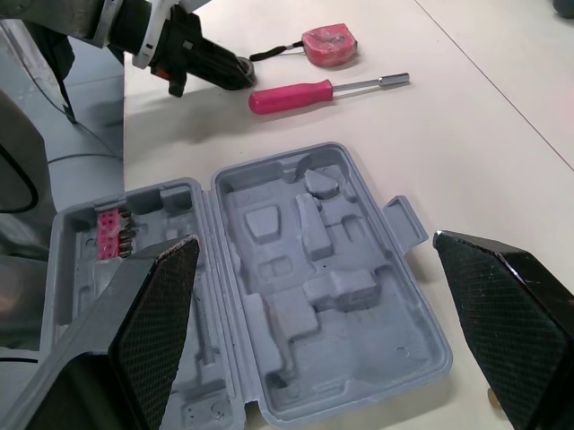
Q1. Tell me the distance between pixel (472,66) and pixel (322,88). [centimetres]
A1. They're about 18.0 centimetres apart.

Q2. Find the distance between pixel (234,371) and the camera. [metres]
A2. 0.208 metres, roughly.

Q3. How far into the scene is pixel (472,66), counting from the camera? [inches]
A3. Close to 15.5 inches.

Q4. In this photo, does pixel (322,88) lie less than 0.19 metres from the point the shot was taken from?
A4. no

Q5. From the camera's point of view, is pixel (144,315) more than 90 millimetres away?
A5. no

